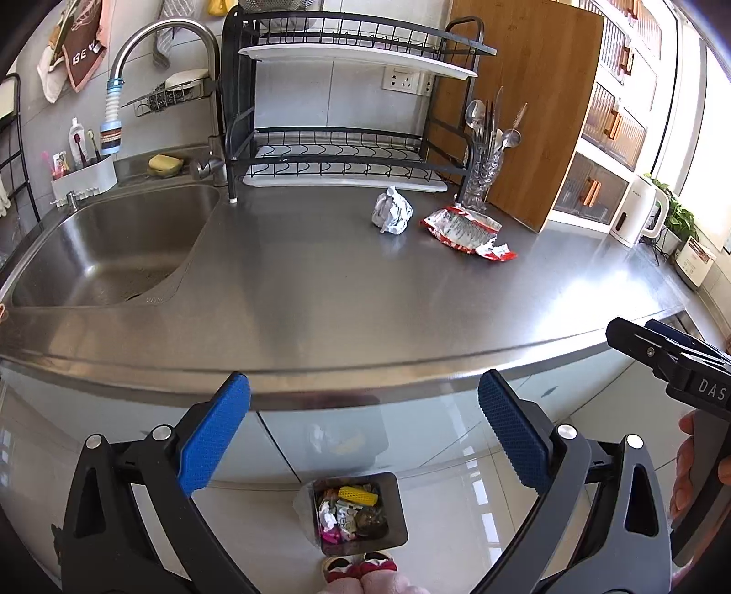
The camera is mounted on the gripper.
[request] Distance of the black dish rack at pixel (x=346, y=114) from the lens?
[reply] Roughly 55.6 centimetres.
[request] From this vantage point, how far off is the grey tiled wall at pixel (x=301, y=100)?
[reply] About 51.1 centimetres from the camera.
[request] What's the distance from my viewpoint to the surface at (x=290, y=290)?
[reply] It's 28.2 centimetres away.
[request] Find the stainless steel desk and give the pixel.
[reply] (x=319, y=292)
